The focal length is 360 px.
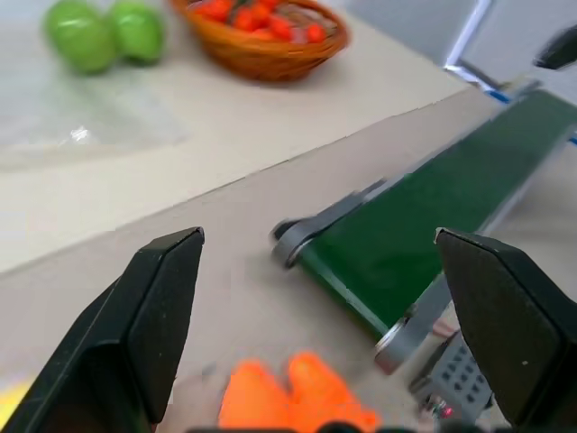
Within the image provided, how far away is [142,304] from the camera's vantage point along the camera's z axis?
2.50 inches

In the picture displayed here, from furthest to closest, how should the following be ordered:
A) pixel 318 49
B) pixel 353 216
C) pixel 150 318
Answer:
pixel 318 49 > pixel 353 216 > pixel 150 318

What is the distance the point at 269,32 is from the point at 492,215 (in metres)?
0.396

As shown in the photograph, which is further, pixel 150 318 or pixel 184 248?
pixel 184 248

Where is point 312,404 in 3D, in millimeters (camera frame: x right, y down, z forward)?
(14, 109, 206)

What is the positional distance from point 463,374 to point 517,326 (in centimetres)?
20.8

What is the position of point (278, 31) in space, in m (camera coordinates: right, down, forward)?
(-0.016, -0.281, 0.531)

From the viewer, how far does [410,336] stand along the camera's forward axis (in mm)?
211

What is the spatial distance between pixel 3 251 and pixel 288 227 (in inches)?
8.52

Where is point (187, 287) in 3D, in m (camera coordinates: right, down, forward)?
(-0.026, 0.018, 0.089)

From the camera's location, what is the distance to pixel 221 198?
1.155ft

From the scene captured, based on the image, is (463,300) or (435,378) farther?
(435,378)

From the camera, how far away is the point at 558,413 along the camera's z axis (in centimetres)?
6.1

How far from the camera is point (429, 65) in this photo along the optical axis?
0.759 meters

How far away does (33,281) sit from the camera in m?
0.254

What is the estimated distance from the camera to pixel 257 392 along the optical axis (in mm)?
204

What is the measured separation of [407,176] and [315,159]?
133mm

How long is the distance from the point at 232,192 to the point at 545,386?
12.59 inches

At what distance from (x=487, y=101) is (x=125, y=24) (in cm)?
65.2

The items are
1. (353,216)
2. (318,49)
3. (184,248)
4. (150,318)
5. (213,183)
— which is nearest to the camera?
(150,318)

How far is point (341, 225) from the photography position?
262 mm

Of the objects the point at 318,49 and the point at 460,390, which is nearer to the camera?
the point at 460,390

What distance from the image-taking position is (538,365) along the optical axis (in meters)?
0.063
